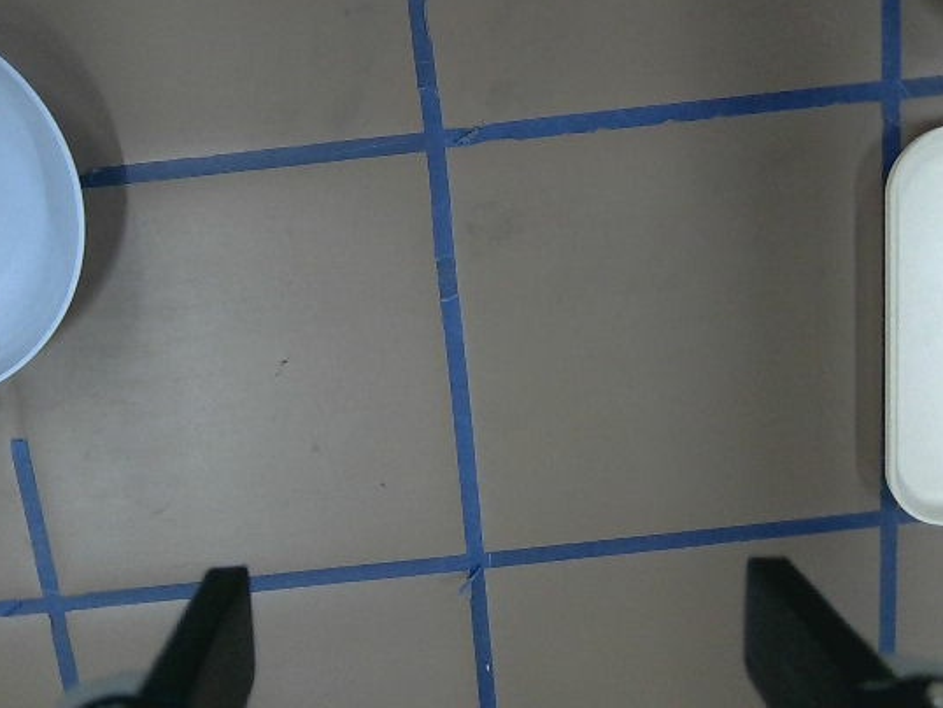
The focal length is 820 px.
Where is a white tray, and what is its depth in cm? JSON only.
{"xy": [938, 198], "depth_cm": 42.8}
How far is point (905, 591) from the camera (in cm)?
47.6
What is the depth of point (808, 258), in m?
0.436
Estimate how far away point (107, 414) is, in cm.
45.1
